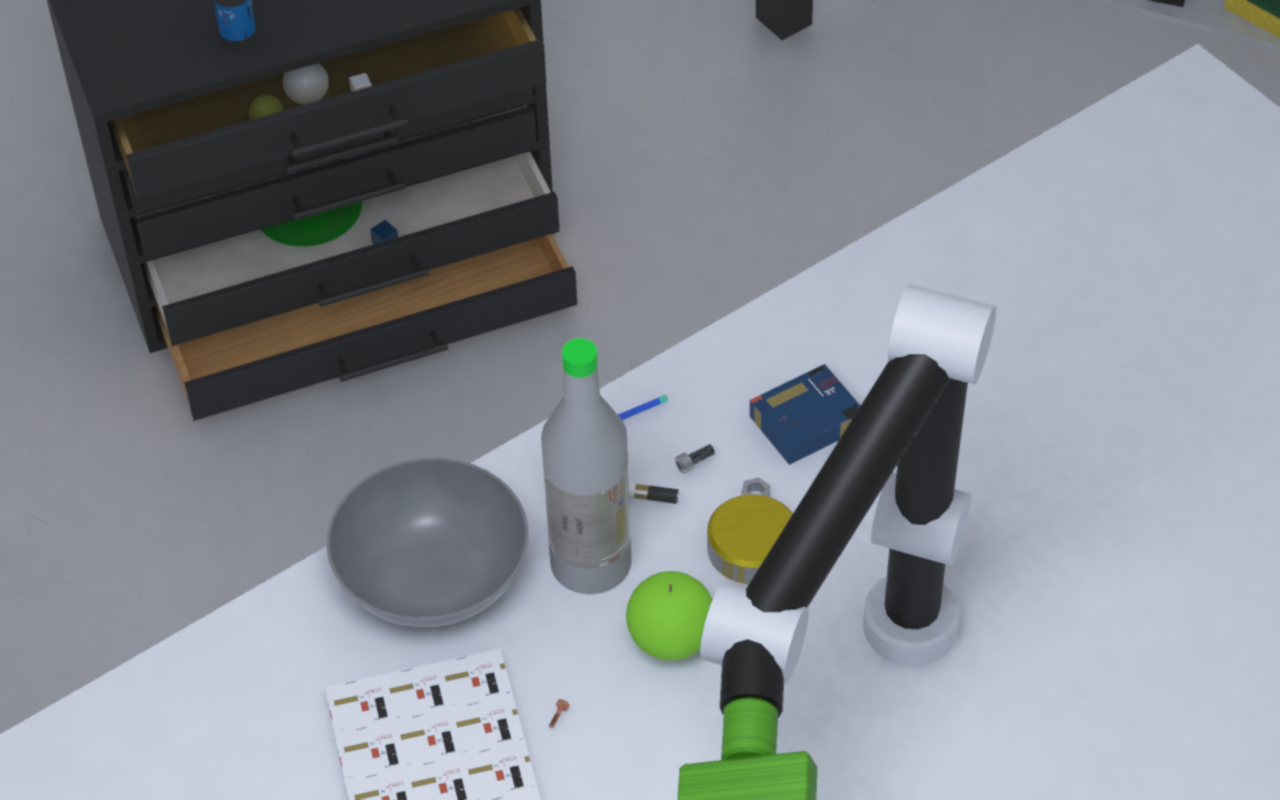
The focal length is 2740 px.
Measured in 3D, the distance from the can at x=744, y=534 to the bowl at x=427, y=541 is 1.0 ft.
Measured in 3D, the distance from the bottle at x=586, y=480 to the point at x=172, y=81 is 3.8 ft.
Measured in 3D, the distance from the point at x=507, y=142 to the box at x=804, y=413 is 3.5 ft.
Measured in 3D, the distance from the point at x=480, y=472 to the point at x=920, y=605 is 1.4 ft.
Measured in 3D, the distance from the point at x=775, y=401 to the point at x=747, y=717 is 1.8 ft.
